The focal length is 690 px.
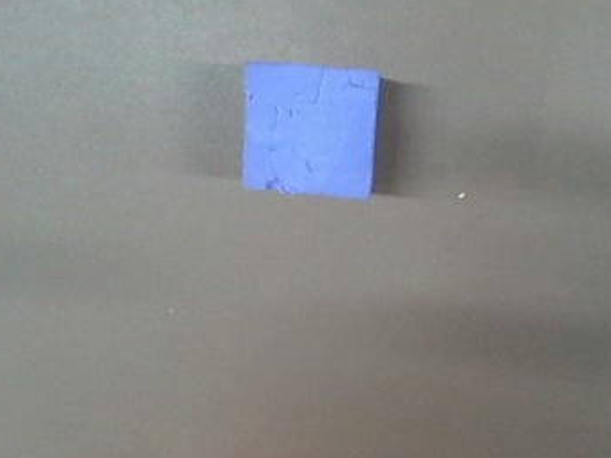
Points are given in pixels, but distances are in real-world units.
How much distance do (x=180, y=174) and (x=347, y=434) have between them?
185mm

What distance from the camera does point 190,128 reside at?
0.398 meters

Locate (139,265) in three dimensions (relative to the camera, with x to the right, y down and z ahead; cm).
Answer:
(-9.6, 2.2, 41.7)

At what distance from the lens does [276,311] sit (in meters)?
0.412

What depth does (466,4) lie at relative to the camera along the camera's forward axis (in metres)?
0.367

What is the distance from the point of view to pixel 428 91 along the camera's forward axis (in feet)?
1.239

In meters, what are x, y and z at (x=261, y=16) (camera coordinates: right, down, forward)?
(-0.021, -0.110, 0.382)

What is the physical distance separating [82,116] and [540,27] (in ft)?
0.829

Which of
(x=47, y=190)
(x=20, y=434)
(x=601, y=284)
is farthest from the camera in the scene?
(x=20, y=434)

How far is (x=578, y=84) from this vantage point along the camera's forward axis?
0.366 meters

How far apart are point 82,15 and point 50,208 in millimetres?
108

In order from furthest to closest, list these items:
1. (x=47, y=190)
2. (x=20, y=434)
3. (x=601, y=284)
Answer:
(x=20, y=434) > (x=47, y=190) > (x=601, y=284)

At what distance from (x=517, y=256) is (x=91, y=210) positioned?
246 millimetres

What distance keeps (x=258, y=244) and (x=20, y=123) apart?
0.480ft

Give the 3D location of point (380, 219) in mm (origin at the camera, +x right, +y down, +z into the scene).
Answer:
(44, -5, 394)

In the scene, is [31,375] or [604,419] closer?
[604,419]

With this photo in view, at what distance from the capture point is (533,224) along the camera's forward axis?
383 millimetres

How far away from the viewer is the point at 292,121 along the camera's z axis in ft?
1.089

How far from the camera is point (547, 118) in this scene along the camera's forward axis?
1.220 ft

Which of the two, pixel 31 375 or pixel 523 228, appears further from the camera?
pixel 31 375

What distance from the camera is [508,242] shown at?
0.387 m
